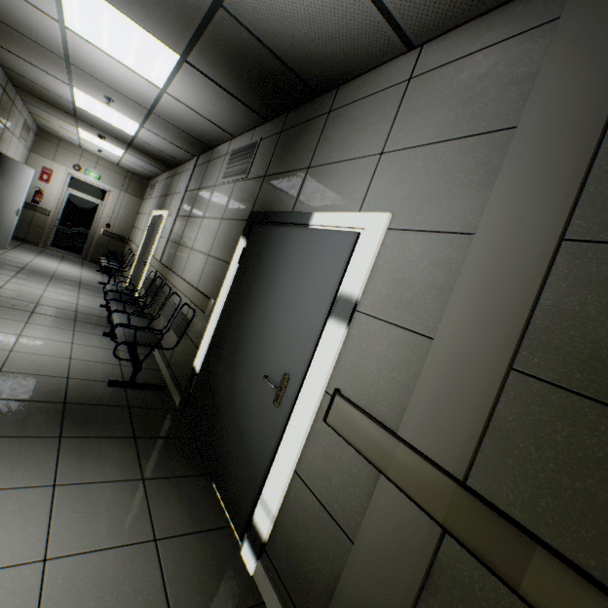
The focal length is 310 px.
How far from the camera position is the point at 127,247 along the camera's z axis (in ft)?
34.6

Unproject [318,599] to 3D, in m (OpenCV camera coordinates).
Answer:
(0.07, 1.37, 1.46)

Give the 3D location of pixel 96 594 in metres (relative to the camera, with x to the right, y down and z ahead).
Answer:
(-0.94, 1.32, 1.43)

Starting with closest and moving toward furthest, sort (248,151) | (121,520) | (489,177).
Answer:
(489,177) → (121,520) → (248,151)

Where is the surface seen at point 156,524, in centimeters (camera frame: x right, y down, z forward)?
(-88, 132, 189)

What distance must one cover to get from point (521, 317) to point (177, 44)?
348 centimetres

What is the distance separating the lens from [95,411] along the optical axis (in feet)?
8.96

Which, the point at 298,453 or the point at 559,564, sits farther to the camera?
the point at 298,453

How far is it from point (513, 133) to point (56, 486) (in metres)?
3.06

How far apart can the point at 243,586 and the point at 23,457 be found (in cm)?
158

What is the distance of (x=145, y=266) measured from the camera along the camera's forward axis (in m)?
6.79

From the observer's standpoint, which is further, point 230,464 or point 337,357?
point 230,464

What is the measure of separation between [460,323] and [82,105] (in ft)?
23.4

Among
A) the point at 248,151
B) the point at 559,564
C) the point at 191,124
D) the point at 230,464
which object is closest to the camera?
the point at 559,564

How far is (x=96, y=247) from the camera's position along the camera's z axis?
410 inches

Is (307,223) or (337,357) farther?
(307,223)

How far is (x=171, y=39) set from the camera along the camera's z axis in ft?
9.03

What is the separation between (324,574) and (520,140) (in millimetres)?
2093

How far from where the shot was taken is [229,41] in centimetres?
250

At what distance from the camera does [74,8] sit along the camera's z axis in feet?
9.29

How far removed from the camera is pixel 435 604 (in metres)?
1.10

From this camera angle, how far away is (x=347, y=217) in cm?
198

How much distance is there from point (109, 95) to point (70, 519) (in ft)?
17.4
